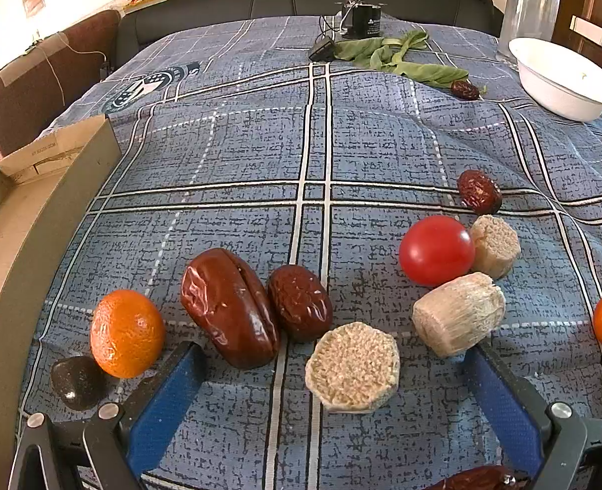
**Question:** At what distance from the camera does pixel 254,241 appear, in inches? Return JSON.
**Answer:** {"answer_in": 5.9}

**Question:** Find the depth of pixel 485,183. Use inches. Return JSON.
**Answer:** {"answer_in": 5.5}

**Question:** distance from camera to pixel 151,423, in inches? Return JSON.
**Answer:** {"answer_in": 2.7}

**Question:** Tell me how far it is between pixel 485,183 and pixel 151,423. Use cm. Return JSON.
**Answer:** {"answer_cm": 17.7}

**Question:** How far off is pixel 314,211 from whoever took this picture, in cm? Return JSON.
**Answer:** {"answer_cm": 15.8}

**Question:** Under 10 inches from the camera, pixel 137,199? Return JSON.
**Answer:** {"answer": true}

